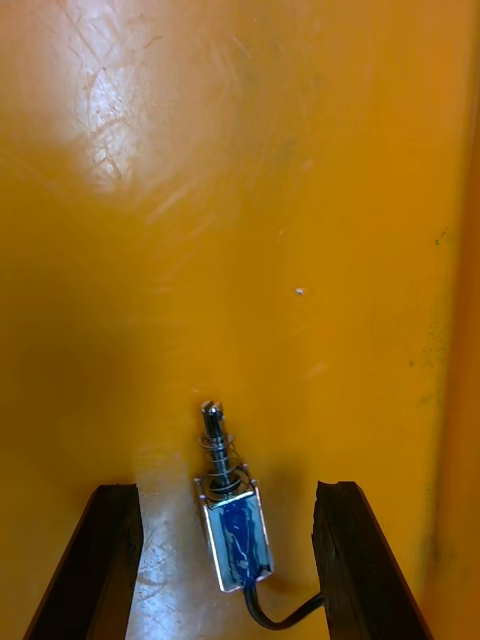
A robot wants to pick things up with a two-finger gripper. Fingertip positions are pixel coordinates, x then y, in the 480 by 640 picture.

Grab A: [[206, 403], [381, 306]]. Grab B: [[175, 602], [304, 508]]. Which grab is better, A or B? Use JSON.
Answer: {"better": "B", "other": "misses"}

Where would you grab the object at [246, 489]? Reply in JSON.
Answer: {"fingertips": [[173, 578], [293, 510]]}

